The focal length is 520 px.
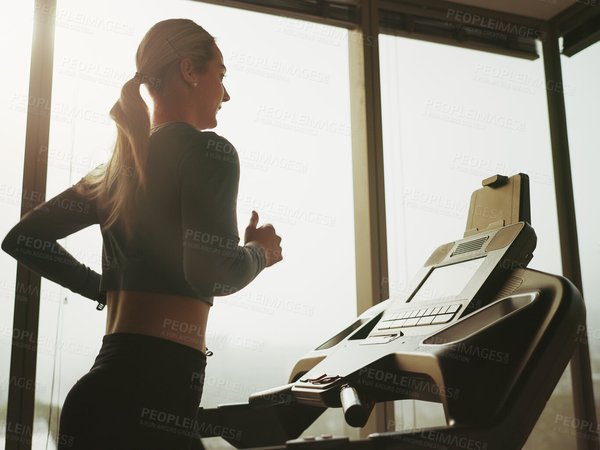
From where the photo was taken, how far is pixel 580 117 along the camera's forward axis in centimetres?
286

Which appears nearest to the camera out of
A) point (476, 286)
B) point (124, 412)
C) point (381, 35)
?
point (124, 412)

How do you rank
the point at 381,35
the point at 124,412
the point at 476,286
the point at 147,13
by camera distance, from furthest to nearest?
the point at 381,35, the point at 147,13, the point at 476,286, the point at 124,412

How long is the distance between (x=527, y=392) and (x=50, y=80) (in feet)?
6.66

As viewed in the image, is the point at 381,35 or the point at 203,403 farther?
the point at 381,35

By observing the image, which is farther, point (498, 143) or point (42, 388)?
point (498, 143)

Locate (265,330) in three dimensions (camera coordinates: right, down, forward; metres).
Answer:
(-0.15, 0.46, 2.27)

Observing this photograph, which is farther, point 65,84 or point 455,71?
point 455,71

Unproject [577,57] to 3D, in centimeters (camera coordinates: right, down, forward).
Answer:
(153, -92, 293)

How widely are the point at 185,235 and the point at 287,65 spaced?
73.7 inches

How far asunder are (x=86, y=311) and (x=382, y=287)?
4.29 ft

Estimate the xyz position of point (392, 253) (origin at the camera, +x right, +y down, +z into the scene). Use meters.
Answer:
(0.45, 0.14, 2.58)

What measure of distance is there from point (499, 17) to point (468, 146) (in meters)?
0.80

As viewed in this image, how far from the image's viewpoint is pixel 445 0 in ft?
9.42

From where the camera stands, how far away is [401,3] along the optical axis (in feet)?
9.24

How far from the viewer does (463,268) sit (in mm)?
1153

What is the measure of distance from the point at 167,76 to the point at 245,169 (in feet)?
4.19

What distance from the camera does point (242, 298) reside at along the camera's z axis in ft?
7.35

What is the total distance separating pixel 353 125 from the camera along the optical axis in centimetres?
267

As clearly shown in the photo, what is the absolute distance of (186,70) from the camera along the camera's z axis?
1071 millimetres

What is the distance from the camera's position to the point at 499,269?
1044 millimetres

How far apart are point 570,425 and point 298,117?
2049mm

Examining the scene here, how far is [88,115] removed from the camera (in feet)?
7.00
